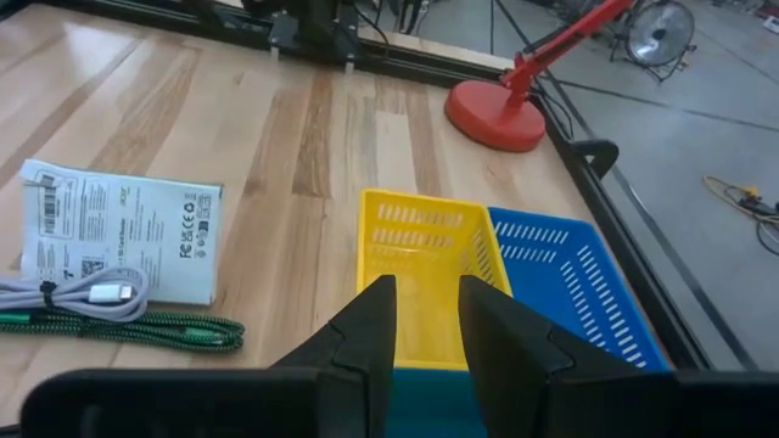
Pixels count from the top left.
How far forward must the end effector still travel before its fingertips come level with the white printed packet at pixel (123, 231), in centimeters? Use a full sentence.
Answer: Along the tool axis, the white printed packet at pixel (123, 231) sits beyond the tool tip by 14.3 centimetres.
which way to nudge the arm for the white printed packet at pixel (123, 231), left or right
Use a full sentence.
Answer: From the hand's current position, the white printed packet at pixel (123, 231) is to the left.
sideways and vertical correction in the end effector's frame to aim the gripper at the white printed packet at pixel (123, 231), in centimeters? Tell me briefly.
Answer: It's 18.6 centimetres left and 4.1 centimetres down.
